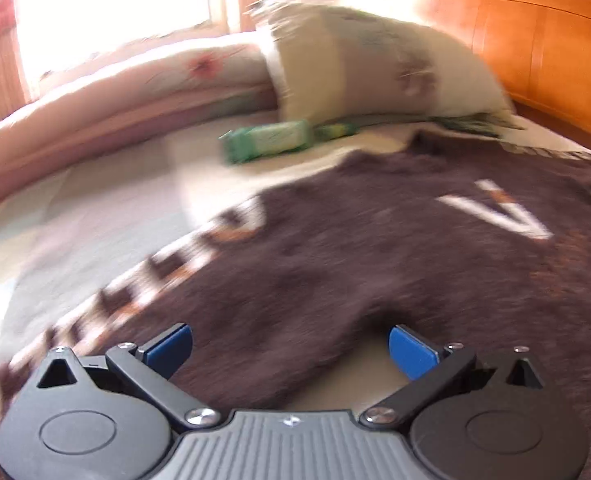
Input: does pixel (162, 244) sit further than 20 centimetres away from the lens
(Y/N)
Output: Y.
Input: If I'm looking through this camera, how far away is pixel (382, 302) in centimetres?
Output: 19 centimetres.
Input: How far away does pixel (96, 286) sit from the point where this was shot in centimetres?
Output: 25 centimetres.
